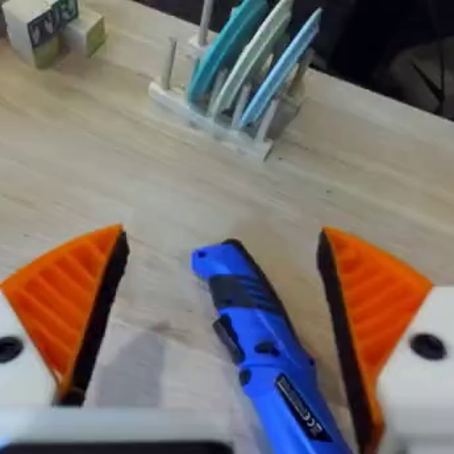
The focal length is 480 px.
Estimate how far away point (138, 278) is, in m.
0.38
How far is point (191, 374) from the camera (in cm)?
35.6
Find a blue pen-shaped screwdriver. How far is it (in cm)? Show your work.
Position in the image: (277, 373)
Opposite edges: (240, 378), (303, 347)
Size in the image = √((303 − 240)² + (378 − 347)²) = 70 px
Physical size ≈ 4.9 cm
Distance = focal length × physical size ÷ size in the image = 480 × 4.9 ÷ 70 = 33.6 cm
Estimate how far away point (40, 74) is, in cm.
45.9
